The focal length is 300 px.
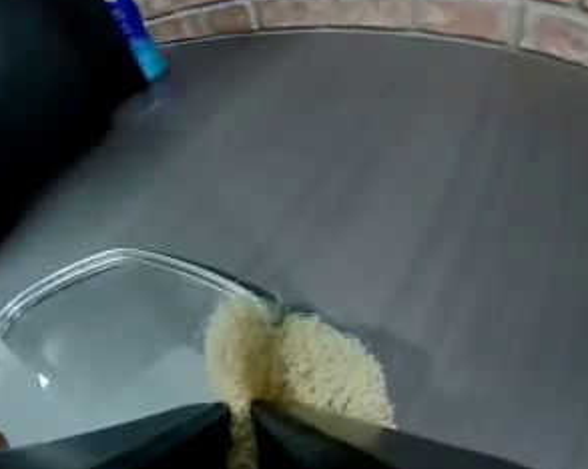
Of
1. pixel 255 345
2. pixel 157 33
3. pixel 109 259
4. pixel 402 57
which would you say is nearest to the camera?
pixel 255 345

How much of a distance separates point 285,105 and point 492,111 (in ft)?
0.591

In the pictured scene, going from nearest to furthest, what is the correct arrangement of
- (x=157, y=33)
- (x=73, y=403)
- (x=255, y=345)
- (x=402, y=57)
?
(x=255, y=345)
(x=73, y=403)
(x=402, y=57)
(x=157, y=33)

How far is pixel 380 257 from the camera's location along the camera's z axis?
16.4cm

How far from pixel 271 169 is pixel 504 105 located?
202mm

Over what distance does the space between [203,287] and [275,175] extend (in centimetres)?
9.8

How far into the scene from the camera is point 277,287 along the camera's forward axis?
0.164 meters

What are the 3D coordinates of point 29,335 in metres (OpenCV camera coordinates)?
(-0.202, 0.078, 0.173)

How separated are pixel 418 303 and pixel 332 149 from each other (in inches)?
5.17

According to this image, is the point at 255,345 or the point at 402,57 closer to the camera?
the point at 255,345

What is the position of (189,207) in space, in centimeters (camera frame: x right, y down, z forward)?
(-7.9, -2.1, 22.0)

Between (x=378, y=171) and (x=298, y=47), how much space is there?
0.269m

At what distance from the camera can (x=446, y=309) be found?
14.0cm

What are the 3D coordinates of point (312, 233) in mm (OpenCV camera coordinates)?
(11, -1, 182)

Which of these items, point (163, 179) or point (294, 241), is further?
point (163, 179)

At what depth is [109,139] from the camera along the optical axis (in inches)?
13.24

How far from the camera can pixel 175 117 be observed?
321 mm

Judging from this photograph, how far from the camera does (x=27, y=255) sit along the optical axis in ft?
0.771

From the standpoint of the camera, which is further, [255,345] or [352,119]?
[352,119]

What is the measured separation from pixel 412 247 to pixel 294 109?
0.177 metres

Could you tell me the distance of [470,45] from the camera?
0.298 meters

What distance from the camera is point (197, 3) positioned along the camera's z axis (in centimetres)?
44.9

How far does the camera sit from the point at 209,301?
0.545 ft
